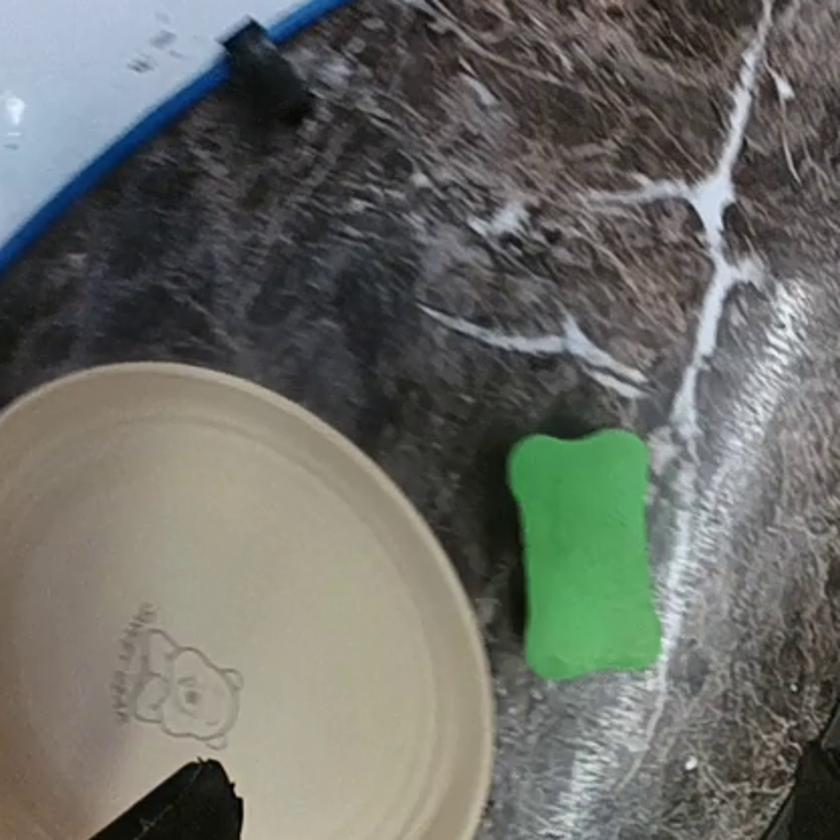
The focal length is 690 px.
Q: Which side of centre would the green eraser appear on in a copy of this photo wrongly mirrored left-to-right once, left or right?
A: Left
Q: Would cropping away the right half of the photo leave the green eraser in it?
A: No
